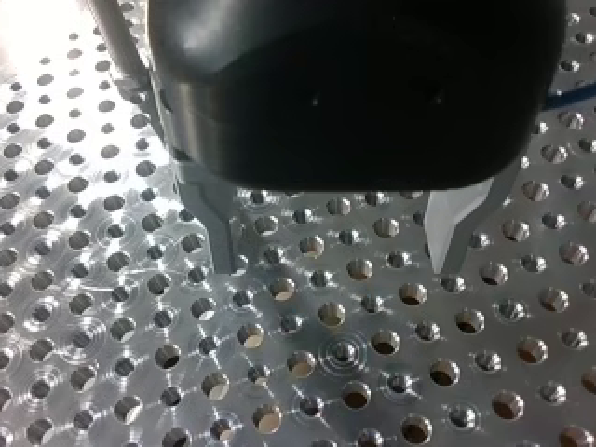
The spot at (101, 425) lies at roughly 0.18 metres from the camera.
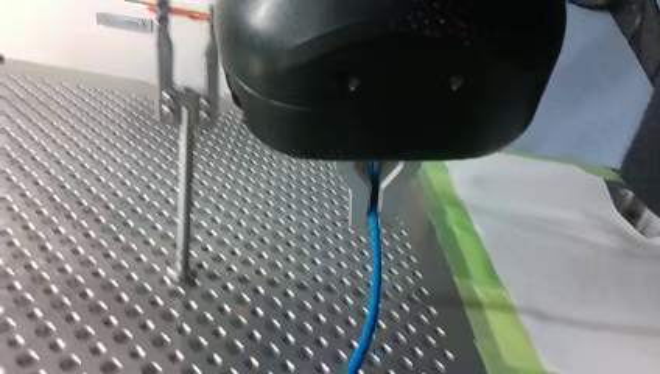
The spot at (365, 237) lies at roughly 0.40 metres from the camera.
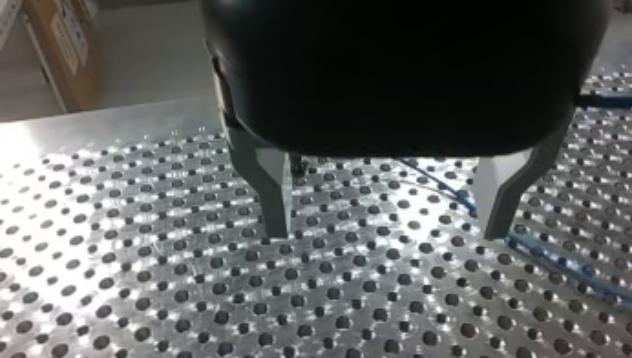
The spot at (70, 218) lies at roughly 0.36 metres from the camera.
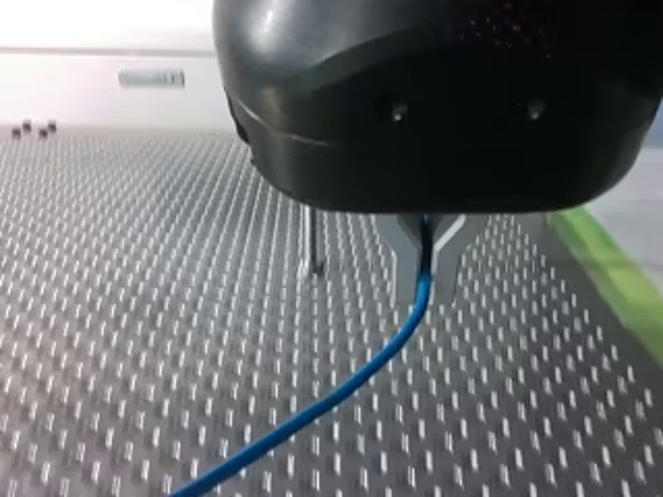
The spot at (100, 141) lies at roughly 0.73 metres from the camera.
